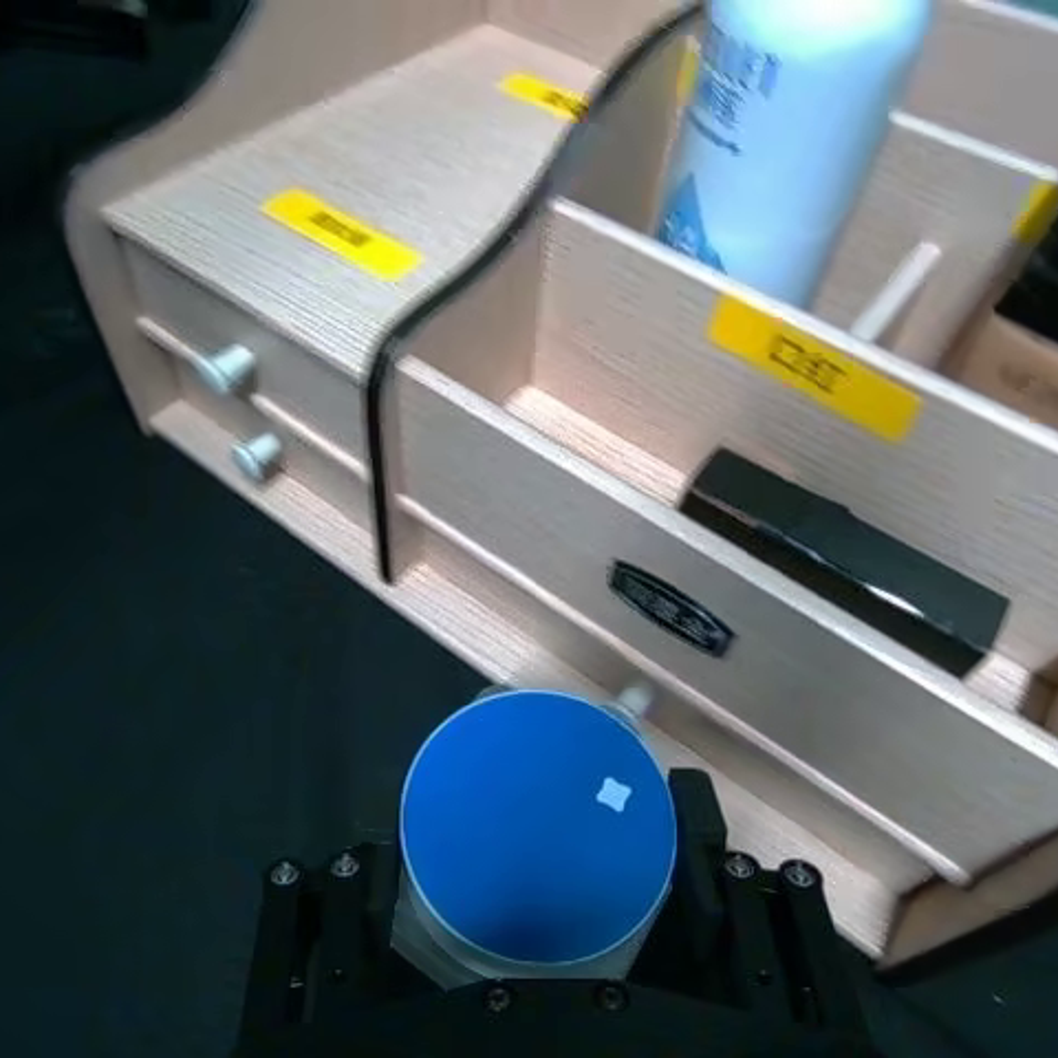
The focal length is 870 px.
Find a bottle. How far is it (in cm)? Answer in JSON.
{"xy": [801, 78], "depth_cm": 16.8}
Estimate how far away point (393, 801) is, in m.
0.225
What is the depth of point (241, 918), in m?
0.206
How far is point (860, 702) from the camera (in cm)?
16.6
